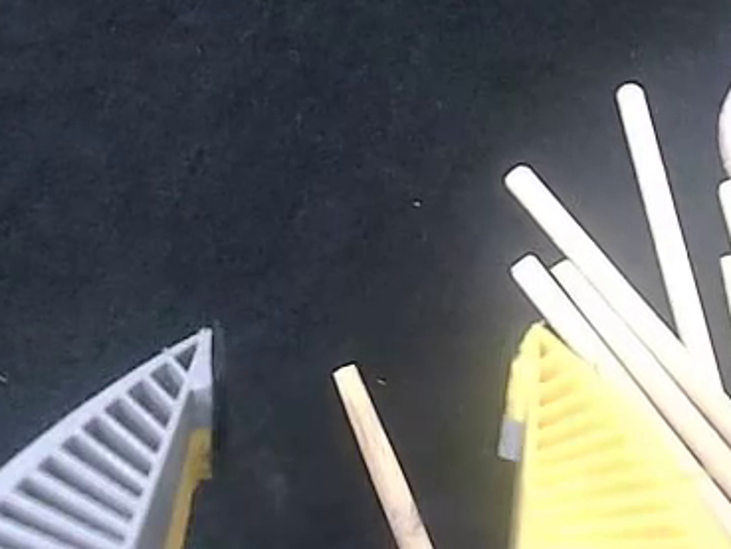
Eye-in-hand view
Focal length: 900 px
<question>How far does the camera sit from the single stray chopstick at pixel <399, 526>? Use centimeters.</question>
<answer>17.2</answer>
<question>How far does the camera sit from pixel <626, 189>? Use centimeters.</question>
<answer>20.0</answer>
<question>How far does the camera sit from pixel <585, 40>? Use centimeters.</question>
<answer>21.0</answer>
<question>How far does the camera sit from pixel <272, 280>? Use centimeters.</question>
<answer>18.2</answer>
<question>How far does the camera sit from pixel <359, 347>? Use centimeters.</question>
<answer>18.0</answer>
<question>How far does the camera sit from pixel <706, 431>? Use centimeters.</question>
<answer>18.1</answer>
